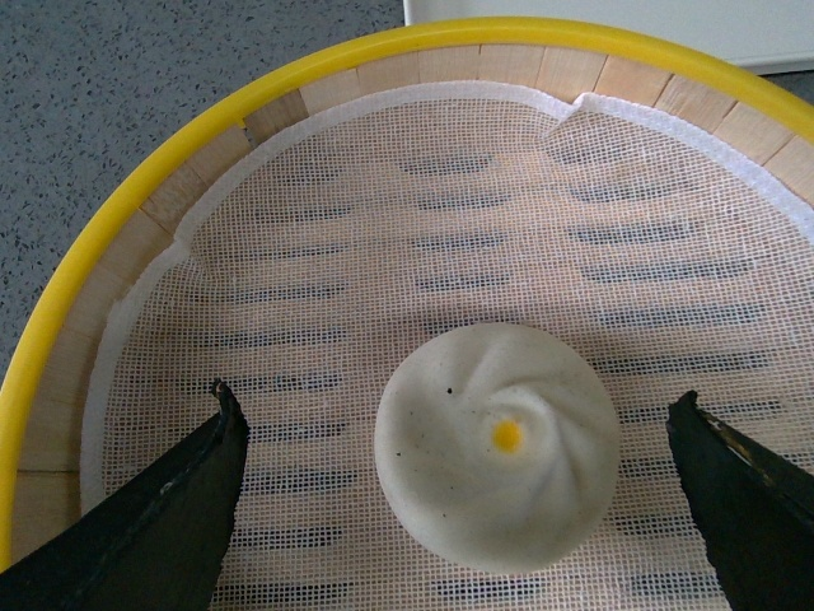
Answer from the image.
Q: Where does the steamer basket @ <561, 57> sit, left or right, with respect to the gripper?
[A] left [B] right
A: B
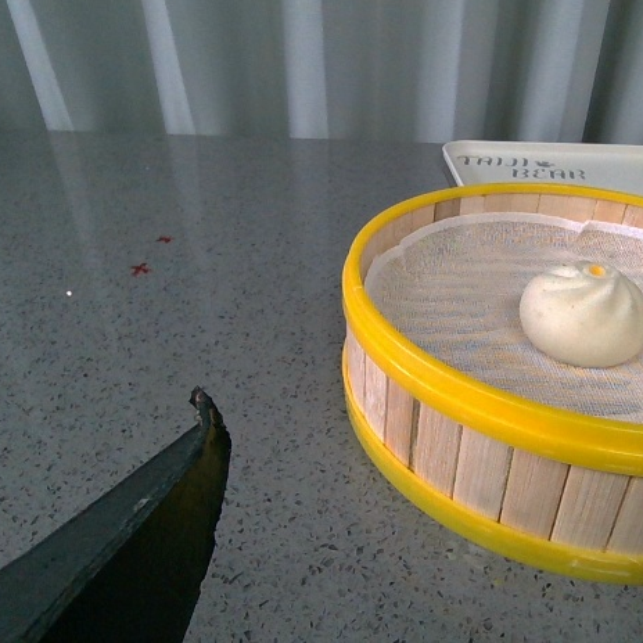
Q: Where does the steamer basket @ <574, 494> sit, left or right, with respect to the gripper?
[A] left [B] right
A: B
